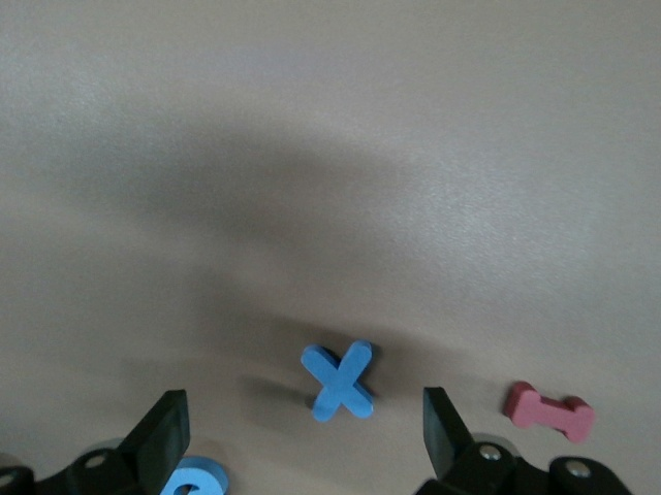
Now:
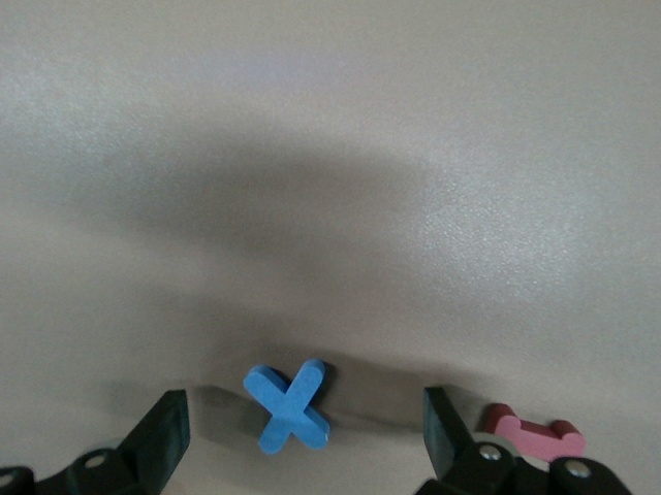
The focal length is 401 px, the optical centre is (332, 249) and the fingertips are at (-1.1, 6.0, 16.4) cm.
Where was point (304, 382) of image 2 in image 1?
[355, 359]
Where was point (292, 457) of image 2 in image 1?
[341, 424]
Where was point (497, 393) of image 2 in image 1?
[519, 371]
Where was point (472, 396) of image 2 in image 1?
[498, 374]
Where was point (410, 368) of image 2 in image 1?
[446, 348]
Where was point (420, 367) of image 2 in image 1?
[454, 348]
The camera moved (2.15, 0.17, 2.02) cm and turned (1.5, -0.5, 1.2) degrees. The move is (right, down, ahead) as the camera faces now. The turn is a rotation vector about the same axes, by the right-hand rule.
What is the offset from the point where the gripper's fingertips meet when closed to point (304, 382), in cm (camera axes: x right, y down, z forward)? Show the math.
In image 1: (355, 359)
Lens distortion: small
Without the rotation = (355, 359) rotated by (-1.5, 0.5, -1.2) degrees = (361, 370)
Disparity in x = 361 - 304 = 57 px
Pixels from centre = 361 - 332 = 29 px
Depth = (focal length · move right - pixels from centre · move ahead) / disparity = (401 · 2.15 - 29 · 2.02) / 57 = (862.15 - 58.58) / 57 = 803.57 / 57 = 14.1 cm
Right of the camera = (x - centre x) · depth / focal length = (304 - 332) · 14.1 / 401 = -1.0 cm
Down from the camera = (y - centre y) · depth / focal length = (382 - 249) · 14.1 / 401 = 4.7 cm
Offset = (right, down, depth) - fingertips = (-1.0, 4.7, 14.1) - (-1.1, 6.0, 16.4) = (0.1, -1.3, -2.3) cm
Would closing now pinch that exact spot? maybe
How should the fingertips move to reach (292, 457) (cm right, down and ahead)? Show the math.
In image 1: (341, 424)
Lens distortion: small
Without the rotation = (341, 424) rotated by (-1.5, 0.5, -1.2) degrees = (348, 436)
Disparity in x = 348 - 292 = 56 px
Pixels from centre = 348 - 332 = 16 px
Depth = (focal length · move right - pixels from centre · move ahead) / disparity = (401 · 2.15 - 16 · 2.02) / 56 = (862.15 - 32.32) / 56 = 829.83 / 56 = 14.8 cm
Right of the camera = (x - centre x) · depth / focal length = (292 - 332) · 14.8 / 401 = -1.5 cm
Down from the camera = (y - centre y) · depth / focal length = (457 - 249) · 14.8 / 401 = 7.7 cm
Offset = (right, down, depth) - fingertips = (-1.5, 7.7, 14.8) - (-1.1, 6.0, 16.4) = (-0.4, 1.7, -1.6) cm
Would closing now pinch that exact spot? maybe
